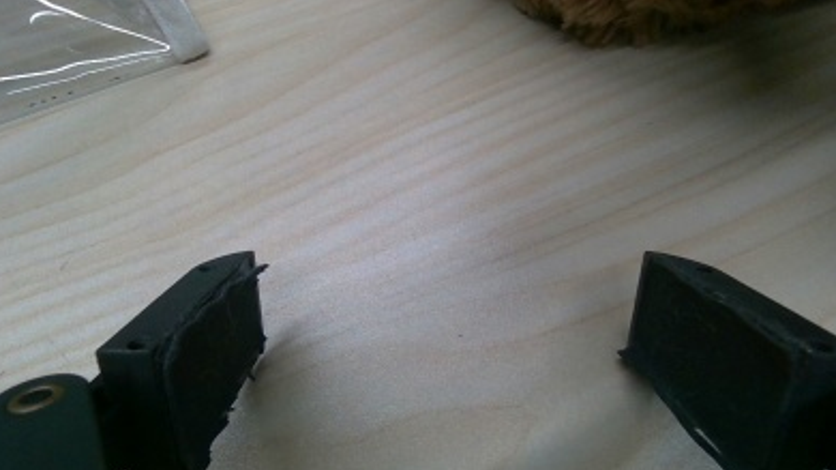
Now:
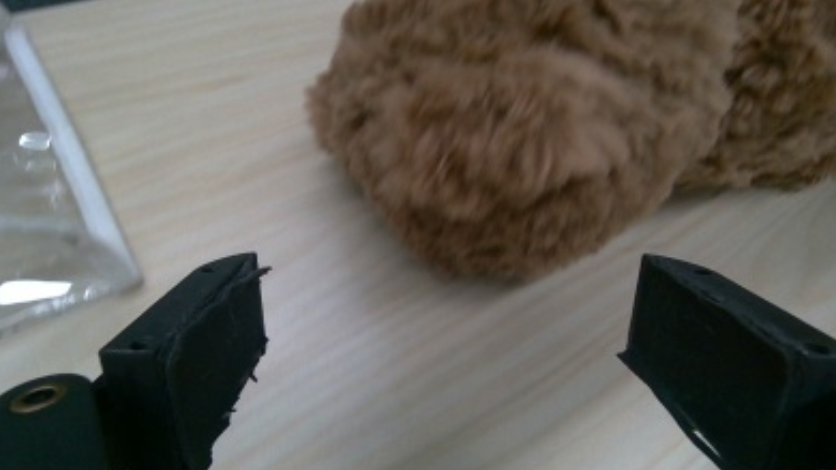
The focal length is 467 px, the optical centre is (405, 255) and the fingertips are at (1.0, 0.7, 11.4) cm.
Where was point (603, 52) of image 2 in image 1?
out of view
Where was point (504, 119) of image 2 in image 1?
out of view
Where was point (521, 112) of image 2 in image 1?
out of view
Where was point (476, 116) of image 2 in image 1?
out of view
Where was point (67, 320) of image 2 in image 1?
[125, 85]
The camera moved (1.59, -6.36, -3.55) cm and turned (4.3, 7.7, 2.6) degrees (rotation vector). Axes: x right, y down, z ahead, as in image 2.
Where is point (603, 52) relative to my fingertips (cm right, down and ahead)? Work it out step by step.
Match in image 1: out of view, so can't triangulate
Estimated depth: about 13.0 cm
Right of the camera = (x - centre x) * depth / focal length = (603 - 405) * 13.0 / 467 = 5.5 cm
Down from the camera = (y - centre y) * depth / focal length = (52 - 255) * 13.0 / 467 = -5.7 cm
From the fingertips = (right, down, depth) - fingertips = (5.5, -5.7, 13.0) - (1.0, 0.7, 11.4) = (4.5, -6.4, 1.6) cm
If I closed now, would that point be between the fingertips? no
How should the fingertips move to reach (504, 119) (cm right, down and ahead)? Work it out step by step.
Match in image 1: out of view, so can't triangulate
Estimated depth: about 13.0 cm
Right of the camera = (x - centre x) * depth / focal length = (504 - 405) * 13.0 / 467 = 2.8 cm
Down from the camera = (y - centre y) * depth / focal length = (119 - 255) * 13.0 / 467 = -3.8 cm
From the fingertips = (right, down, depth) - fingertips = (2.8, -3.8, 13.0) - (1.0, 0.7, 11.4) = (1.8, -4.5, 1.6) cm
If I closed now, would that point be between the fingertips? no
